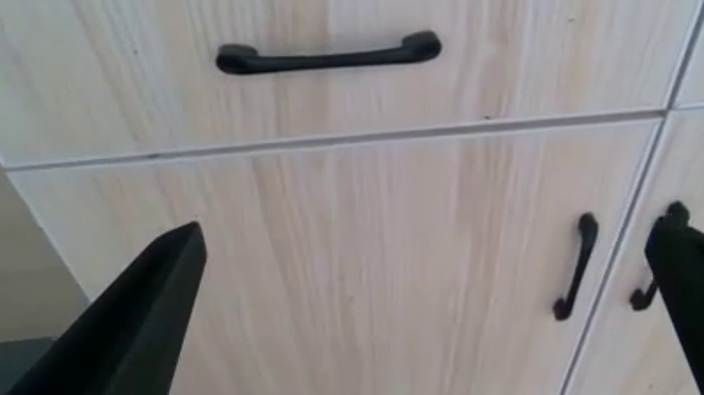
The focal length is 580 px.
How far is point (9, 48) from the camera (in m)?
0.333
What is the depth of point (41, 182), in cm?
41.4
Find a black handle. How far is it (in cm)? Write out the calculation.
Position in the image: (329, 57)
Edge pixels: (215, 61), (439, 45)
Span in the image = √((439 - 215)² + (61 - 45)²) = 225 px
Real span ≈ 13.8 cm
Depth = focal length × real span / span in the image = 580 × 13.8 / 225 = 35.6 cm
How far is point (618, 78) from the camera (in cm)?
41.0
